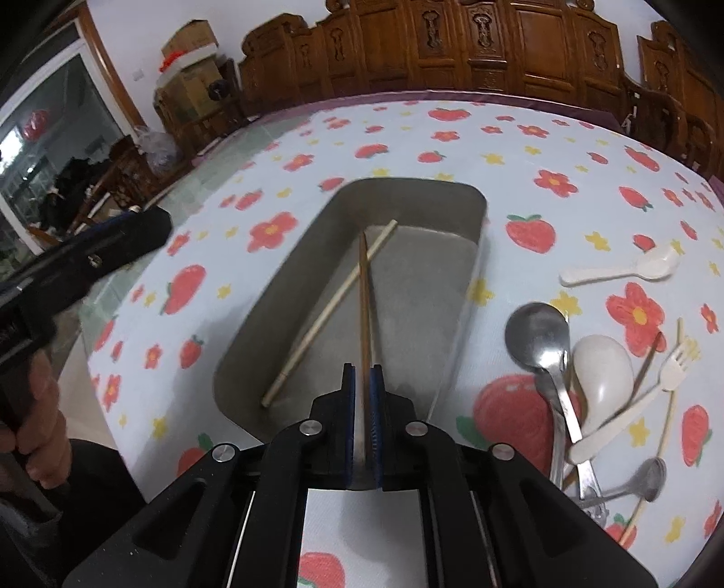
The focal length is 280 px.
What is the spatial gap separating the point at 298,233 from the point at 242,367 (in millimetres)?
174

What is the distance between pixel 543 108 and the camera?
2.030ft

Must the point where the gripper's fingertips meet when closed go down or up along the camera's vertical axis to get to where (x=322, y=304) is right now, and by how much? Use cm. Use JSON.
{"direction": "up", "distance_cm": 3.7}

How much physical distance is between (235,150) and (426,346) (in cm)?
75.1

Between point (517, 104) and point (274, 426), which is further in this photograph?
point (517, 104)

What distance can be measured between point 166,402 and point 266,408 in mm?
126

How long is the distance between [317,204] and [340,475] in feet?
1.003

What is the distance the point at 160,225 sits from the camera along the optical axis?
9.1 cm

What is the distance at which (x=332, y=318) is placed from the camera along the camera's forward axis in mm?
212

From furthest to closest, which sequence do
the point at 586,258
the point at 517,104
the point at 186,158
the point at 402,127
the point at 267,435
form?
1. the point at 186,158
2. the point at 517,104
3. the point at 402,127
4. the point at 586,258
5. the point at 267,435

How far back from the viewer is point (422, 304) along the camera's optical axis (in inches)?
7.79

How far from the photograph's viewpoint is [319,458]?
7.0cm

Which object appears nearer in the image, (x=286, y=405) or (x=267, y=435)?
(x=267, y=435)

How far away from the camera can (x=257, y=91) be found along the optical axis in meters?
1.310

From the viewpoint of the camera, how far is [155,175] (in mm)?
1224

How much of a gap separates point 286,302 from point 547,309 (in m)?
0.181

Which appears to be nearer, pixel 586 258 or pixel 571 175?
pixel 586 258

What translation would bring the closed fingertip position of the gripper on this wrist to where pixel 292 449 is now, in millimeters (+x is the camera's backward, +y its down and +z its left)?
(61, 4, 20)

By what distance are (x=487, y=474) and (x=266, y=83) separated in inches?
76.54

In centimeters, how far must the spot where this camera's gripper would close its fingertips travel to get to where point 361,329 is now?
6.2

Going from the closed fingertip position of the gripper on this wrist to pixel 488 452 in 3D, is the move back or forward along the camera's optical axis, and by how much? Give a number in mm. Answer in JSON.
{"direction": "back", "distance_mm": 62}

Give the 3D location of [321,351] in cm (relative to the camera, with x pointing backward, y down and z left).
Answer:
(-19.8, 3.4, 2.8)

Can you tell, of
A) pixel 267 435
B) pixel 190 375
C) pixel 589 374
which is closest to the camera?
pixel 589 374

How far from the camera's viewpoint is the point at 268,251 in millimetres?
290

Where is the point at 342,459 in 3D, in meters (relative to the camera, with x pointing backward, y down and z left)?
(-0.069, 0.043, 0.005)

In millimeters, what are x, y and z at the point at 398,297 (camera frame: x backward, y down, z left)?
(-207, -5, -28)

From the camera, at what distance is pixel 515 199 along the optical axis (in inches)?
9.39
